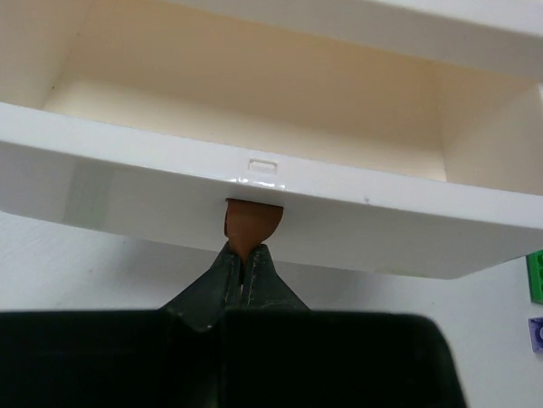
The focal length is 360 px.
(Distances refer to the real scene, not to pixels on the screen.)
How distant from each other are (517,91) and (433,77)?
0.240ft

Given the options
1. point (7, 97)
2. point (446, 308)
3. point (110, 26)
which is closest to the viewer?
point (7, 97)

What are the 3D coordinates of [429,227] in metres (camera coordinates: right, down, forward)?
(0.056, 0.008, 0.127)

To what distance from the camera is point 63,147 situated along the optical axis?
0.343 feet

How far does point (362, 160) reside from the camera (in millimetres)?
208

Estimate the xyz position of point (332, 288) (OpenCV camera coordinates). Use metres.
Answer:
(0.058, 0.081, 0.339)

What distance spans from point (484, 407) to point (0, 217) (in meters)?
0.47

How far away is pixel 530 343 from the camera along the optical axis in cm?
35.0

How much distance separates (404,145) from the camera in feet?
0.71

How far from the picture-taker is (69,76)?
7.64 inches

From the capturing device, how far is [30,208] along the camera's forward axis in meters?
0.15

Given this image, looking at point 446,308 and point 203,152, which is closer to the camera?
point 203,152

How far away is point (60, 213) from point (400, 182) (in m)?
0.14

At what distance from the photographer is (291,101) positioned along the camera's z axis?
0.21 meters

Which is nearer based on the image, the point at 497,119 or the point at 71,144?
the point at 71,144

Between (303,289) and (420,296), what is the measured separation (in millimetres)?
119

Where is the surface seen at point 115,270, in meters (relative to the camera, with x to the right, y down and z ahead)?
(-0.139, 0.059, 0.311)

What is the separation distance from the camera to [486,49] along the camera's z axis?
146 mm

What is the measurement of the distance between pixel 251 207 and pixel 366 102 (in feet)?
0.45

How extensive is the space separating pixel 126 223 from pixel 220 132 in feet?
0.25

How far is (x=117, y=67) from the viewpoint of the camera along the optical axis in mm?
200

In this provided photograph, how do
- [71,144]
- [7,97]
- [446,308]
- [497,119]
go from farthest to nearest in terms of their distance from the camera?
[446,308]
[497,119]
[7,97]
[71,144]

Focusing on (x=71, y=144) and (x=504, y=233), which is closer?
(x=71, y=144)
